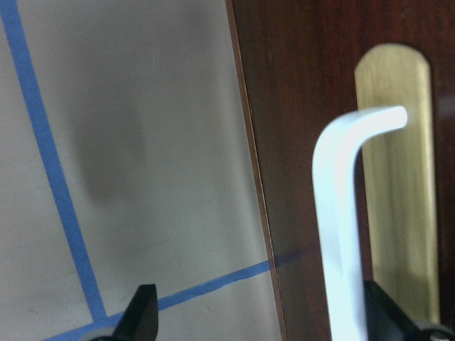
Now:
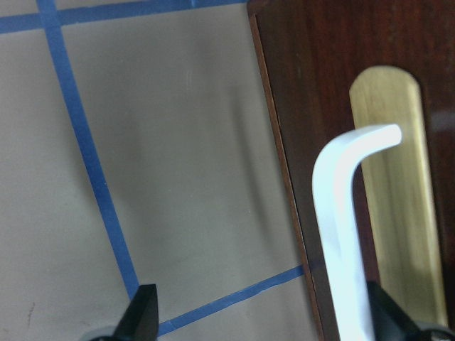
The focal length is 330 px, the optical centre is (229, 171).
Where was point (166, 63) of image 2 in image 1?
[132, 40]
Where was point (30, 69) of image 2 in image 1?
out of view
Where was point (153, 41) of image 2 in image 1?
[119, 15]
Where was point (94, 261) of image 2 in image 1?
[44, 247]
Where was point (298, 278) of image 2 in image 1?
[263, 274]
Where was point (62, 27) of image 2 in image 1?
out of view
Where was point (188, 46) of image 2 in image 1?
[157, 23]
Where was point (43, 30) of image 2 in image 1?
out of view
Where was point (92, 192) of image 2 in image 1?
[45, 173]
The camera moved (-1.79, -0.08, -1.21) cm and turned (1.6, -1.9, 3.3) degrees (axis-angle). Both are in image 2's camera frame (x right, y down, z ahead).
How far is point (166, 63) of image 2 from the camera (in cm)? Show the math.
Match in image 1: (132, 40)
Lens distortion: small
With the camera's turn undone = (132, 40) rotated by (-1.6, 1.9, -3.3) degrees = (138, 57)
Shift in x = 138 - 166 = -28 px
Pixels from centre = 138 - 229 = -91 px
Depth = (focal length * move right - pixels from centre * move ahead) / shift = (330 * (-1.79) - (-91) * (-1.21)) / (-28) = (-590.7 - 110.11) / (-28) = -700.81 / (-28) = 25.0 cm
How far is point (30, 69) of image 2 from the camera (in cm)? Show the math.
Match in image 1: out of view, so can't triangulate
Depth ~ 21.7 cm
